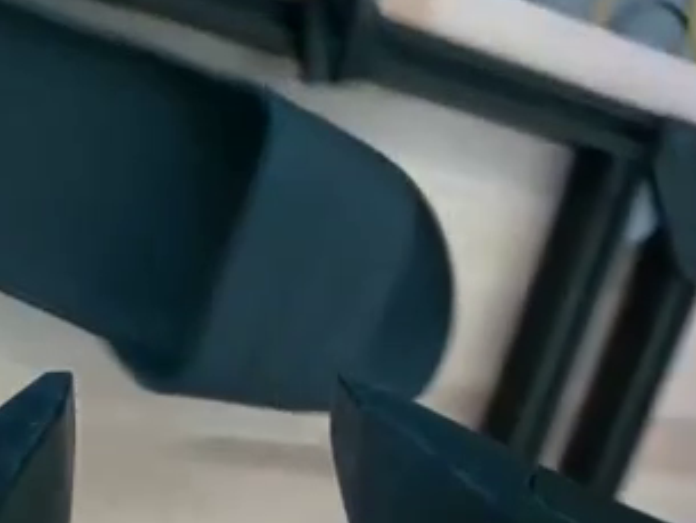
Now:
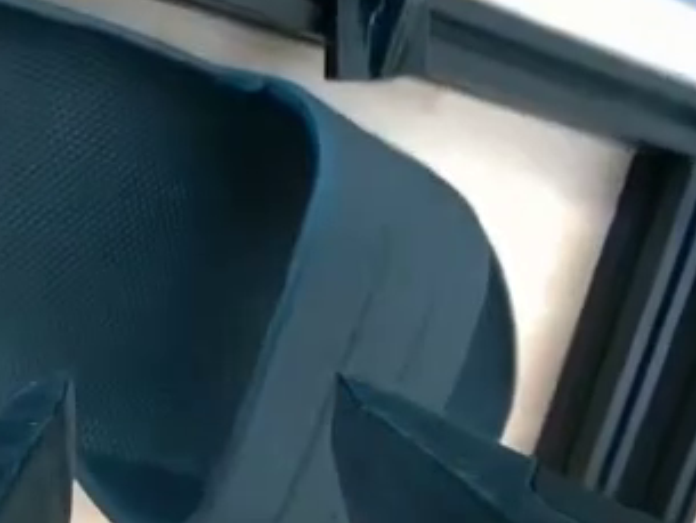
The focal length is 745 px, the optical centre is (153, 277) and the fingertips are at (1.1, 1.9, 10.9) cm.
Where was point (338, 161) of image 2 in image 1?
[289, 140]
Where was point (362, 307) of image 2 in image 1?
[305, 245]
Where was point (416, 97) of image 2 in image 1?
[377, 98]
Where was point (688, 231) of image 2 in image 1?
[613, 216]
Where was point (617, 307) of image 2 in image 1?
[550, 274]
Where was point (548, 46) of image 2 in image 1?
[482, 65]
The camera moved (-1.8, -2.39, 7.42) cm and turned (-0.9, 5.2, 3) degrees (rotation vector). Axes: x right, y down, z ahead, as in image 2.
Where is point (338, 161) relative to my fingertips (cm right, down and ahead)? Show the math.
In image 1: (289, 140)
Lens distortion: small
With the camera's turn undone = (289, 140) rotated by (0.9, -5.2, -3) degrees = (213, 124)
Parallax in x = 213 - 338 = -125 px
Pixels from centre = 213 - 153 = 60 px
Depth = (focal length × move right - pixels from centre × move ahead) / parallax = (745 × (-1.8) - 60 × 7.42) / (-125) = (-1341 - 445.2) / (-125) = -1786.2 / (-125) = 14.3 cm
Right of the camera = (x - centre x) × depth / focal length = (338 - 153) × 14.3 / 745 = 3.6 cm
Down from the camera = (y - centre y) × depth / focal length = (161 - 277) × 14.3 / 745 = -2.2 cm
From the fingertips = (right, down, depth) - fingertips = (3.6, -2.2, 14.3) - (1.1, 1.9, 10.9) = (2.5, -4.1, 3.4) cm
Between the fingers? no
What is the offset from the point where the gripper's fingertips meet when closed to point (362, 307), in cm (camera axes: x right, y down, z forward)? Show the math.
In image 1: (305, 245)
Lens distortion: small
With the camera's turn undone = (305, 245) rotated by (0.9, -5.2, -3) degrees = (234, 228)
Parallax in x = 234 - 362 = -128 px
Pixels from centre = 234 - 153 = 81 px
Depth = (focal length × move right - pixels from centre × move ahead) / parallax = (745 × (-1.8) - 81 × 7.42) / (-128) = (-1341 - 601.02) / (-128) = -1942.02 / (-128) = 15.2 cm
Right of the camera = (x - centre x) × depth / focal length = (362 - 153) × 15.2 / 745 = 4.3 cm
Down from the camera = (y - centre y) × depth / focal length = (307 - 277) × 15.2 / 745 = 0.6 cm
From the fingertips = (right, down, depth) - fingertips = (4.3, 0.6, 15.2) - (1.1, 1.9, 10.9) = (3.2, -1.3, 4.3) cm
Between the fingers? no
